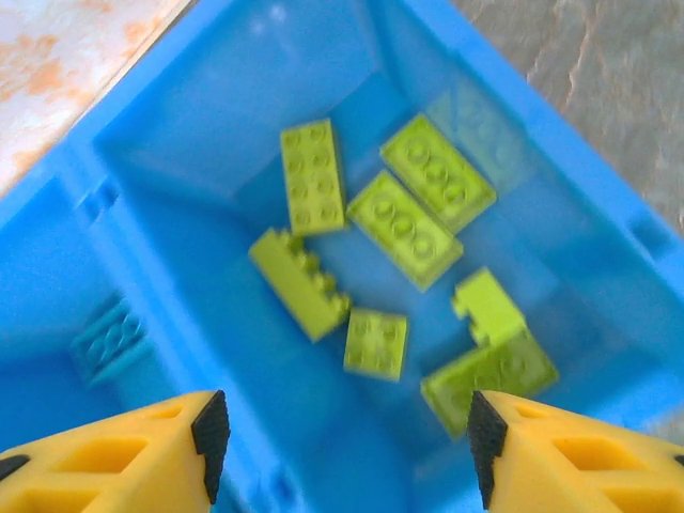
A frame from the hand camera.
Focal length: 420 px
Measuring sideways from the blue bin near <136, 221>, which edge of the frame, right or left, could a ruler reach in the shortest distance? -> left
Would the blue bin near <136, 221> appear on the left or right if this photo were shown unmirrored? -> left
